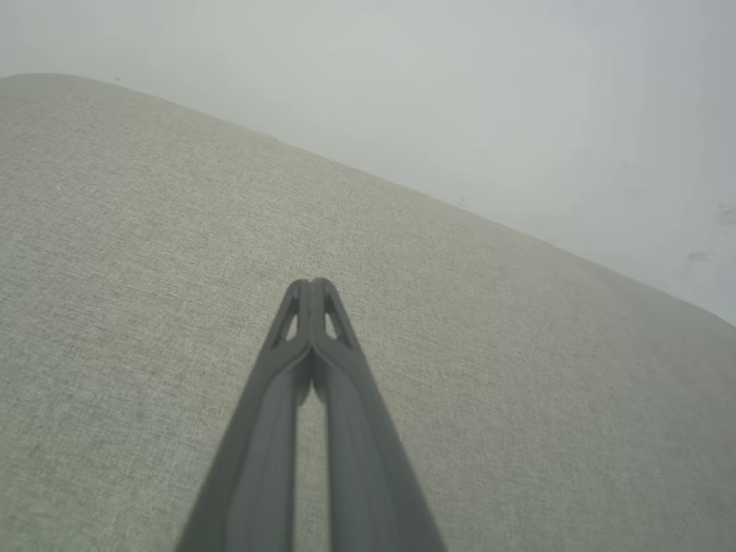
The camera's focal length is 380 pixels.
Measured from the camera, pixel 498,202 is 28.2 inches away.
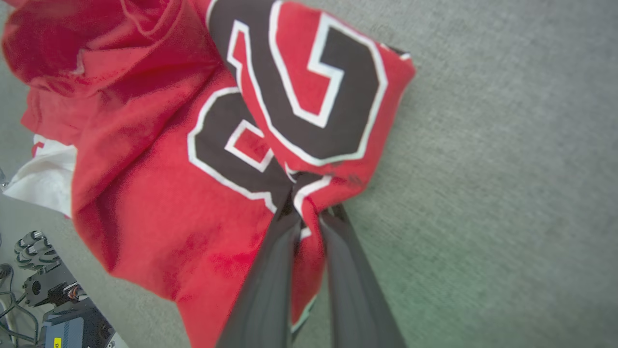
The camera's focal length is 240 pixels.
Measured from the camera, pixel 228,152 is 4.5 inches away.
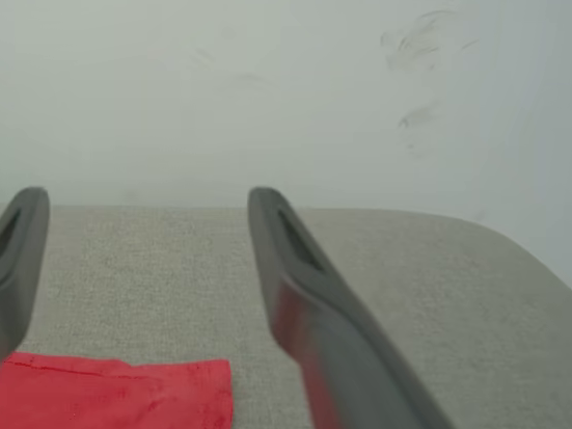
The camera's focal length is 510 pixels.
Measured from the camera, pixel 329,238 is 17.2 inches away.
